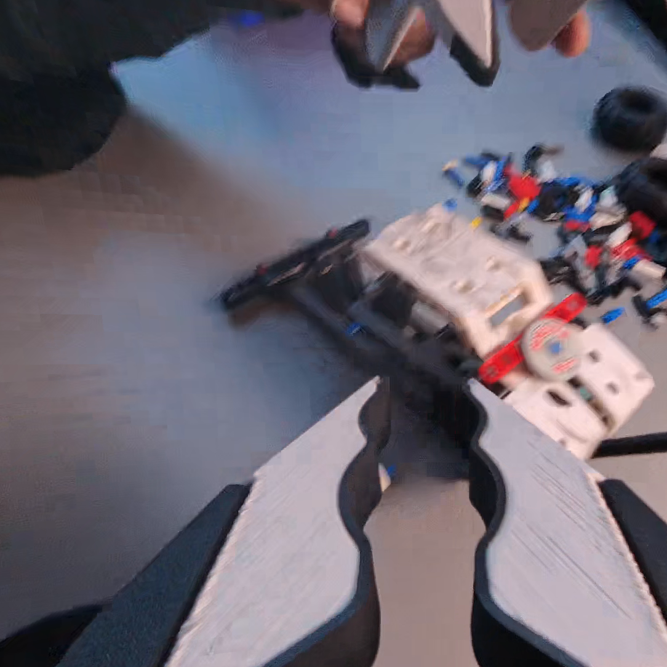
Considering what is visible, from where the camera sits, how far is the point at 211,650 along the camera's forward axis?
0.205 feet

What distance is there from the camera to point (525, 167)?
0.365 m

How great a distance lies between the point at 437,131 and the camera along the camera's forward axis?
40.2 cm

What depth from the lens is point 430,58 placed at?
471 millimetres

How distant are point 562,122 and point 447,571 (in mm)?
371

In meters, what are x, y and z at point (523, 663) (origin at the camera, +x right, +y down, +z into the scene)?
(0.026, 0.045, 0.058)

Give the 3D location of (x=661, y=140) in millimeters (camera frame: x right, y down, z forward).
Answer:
(255, -147, 374)

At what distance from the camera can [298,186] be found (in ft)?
1.199

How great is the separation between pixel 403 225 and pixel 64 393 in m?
0.181

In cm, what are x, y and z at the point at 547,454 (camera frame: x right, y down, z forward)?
(4.4, 2.5, 9.3)

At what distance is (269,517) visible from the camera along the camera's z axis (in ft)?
0.282

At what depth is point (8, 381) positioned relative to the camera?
0.898ft

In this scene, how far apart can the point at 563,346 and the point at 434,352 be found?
0.055m

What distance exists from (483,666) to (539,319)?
132 millimetres

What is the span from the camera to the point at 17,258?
0.329m

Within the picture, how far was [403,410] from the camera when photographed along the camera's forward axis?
246 millimetres
